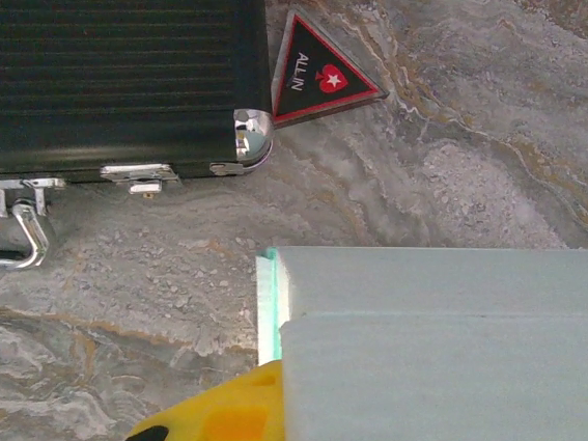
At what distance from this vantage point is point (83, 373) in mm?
191

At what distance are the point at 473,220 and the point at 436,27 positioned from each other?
0.110 meters

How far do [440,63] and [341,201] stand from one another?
9.7 centimetres

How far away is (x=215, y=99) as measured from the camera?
14.3cm

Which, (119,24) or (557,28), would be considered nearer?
(119,24)

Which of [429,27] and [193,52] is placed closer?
[193,52]

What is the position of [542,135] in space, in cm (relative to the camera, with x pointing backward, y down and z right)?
(-23.4, -4.9, 14.3)

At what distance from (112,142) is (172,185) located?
2.49 inches

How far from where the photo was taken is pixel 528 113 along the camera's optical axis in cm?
23.4

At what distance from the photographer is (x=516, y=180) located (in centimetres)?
22.9

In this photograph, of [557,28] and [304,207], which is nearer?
[304,207]

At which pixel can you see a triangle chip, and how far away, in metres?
(315, 76), 0.211 metres

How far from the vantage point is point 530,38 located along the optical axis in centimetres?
23.8

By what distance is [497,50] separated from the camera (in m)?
0.234

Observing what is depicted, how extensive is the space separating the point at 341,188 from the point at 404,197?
35 millimetres

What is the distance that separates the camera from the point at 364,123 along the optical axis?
0.722ft

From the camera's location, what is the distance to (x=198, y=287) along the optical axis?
0.202 meters

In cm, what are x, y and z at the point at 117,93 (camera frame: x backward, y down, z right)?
(-13.9, -4.3, -6.1)
